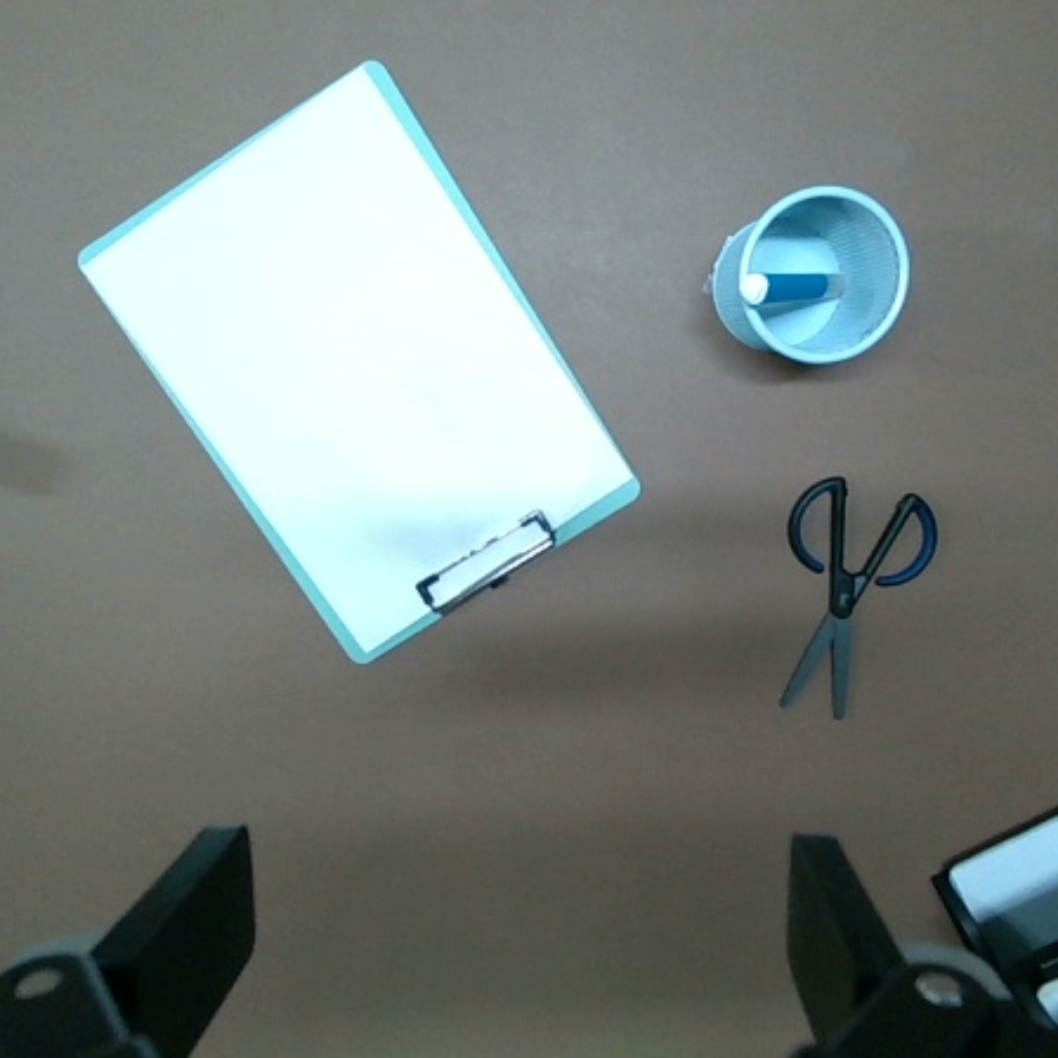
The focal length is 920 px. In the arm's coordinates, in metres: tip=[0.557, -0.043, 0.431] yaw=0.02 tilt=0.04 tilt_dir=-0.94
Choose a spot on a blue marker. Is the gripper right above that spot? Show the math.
Blue marker: pixel (785, 289)
Where the gripper would land: (552, 519)
Offset right in the image ~ 0.132 m
Offset up in the image ~ 0.135 m
Image right, in the arm's axes = (cos(yaw), sin(yaw)) = (cos(0.02), sin(0.02)) = (1.000, 0.020)
Image up, in the arm's axes = (-sin(yaw), cos(yaw)) = (-0.020, 1.000)
Move = offset right * image right + offset up * image up = 0.132 * (1.000, 0.020) + 0.135 * (-0.020, 1.000) = (0.129, 0.138) m
Goal = tip + move = (0.557, -0.043) + (0.129, 0.138) = (0.686, 0.095) m
Distance to move = sqrt(0.129**2 + 0.138**2) = 0.189 m
Lined up (within 0.02 m)? 0.189 >= 0.02, so no
